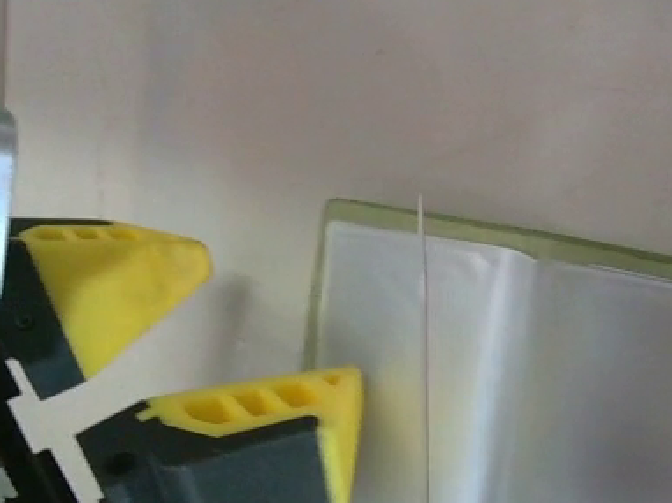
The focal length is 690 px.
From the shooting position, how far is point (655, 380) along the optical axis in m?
0.147

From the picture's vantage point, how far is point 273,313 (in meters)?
0.270

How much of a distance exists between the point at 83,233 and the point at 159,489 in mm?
132

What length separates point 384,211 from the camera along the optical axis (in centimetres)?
22.0

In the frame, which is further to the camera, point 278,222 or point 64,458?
point 64,458

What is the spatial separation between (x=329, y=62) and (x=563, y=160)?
10.4 centimetres

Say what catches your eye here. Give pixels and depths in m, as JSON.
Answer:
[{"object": "card holder", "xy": [614, 435], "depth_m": 0.154}]

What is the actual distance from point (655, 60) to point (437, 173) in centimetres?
7.0

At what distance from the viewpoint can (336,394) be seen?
177mm

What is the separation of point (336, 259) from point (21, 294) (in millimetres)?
102

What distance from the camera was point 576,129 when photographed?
0.546 feet

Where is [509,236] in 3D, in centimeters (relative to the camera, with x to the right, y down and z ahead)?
(4.6, -0.4, 18.1)

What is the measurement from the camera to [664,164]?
14.8cm

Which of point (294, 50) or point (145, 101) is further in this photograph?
point (145, 101)

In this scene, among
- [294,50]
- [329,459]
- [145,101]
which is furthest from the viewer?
[145,101]

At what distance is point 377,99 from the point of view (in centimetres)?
22.5

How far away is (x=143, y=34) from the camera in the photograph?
1.206 feet

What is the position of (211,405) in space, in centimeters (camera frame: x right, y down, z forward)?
(-2.9, 3.6, 16.3)
